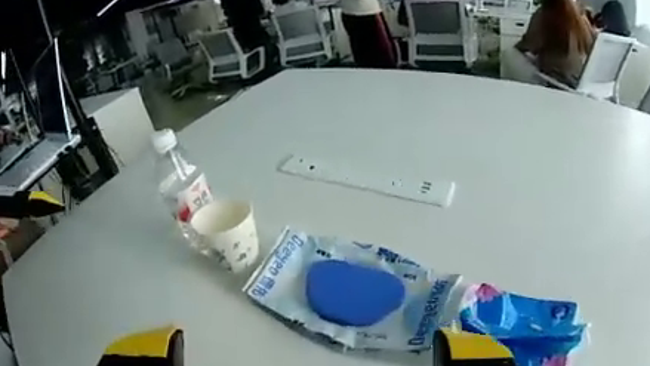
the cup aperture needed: 9 centimetres
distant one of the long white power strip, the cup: the long white power strip
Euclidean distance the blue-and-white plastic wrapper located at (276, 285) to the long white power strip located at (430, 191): 25 centimetres
